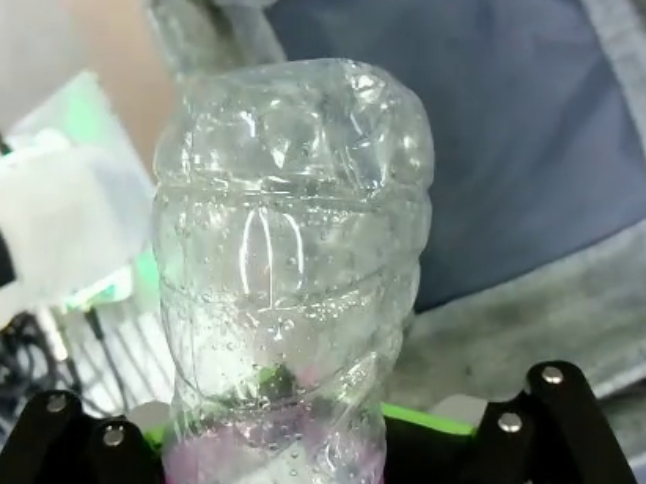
**I want to know how far pixel [550, 134] is from the camera. In millimetres, please. A rough figure will do. Spell it out.**
two hundred ninety-five millimetres

**is pixel [538, 104] further away than 150 millimetres from cam
Answer yes or no.**
yes

**What is the distance between the camera and pixel [472, 57]? In millimetres, please. A rough figure will do. Spell it out.**
two hundred ninety-three millimetres

**What's the camera depth reading for pixel [304, 16]? In millimetres, please. A rough figure will do. Spell it out.**
three hundred eight millimetres

**How far is pixel [304, 16] to pixel [478, 3]? In millimetres, please. A rough figure will do. Spell it out.**
ninety-eight millimetres

